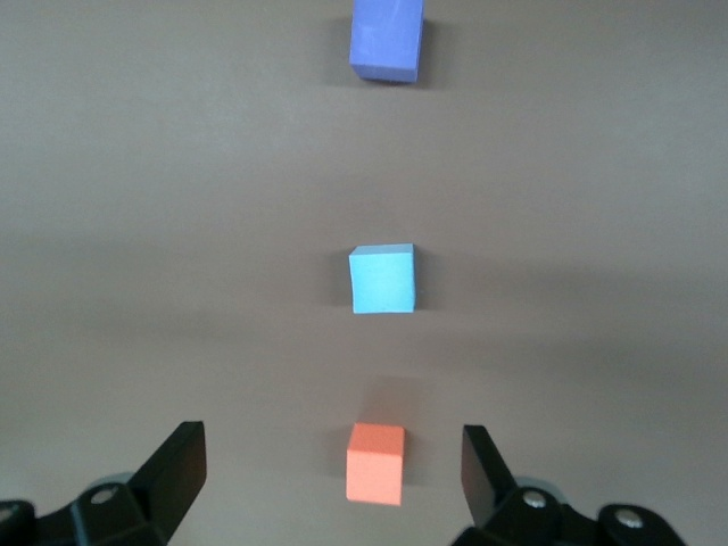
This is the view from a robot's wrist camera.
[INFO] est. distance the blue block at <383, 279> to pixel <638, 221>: 10.7 in
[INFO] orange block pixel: <375, 464>
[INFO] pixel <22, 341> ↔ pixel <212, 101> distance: 15.8 in
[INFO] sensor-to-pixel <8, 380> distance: 22.8 in
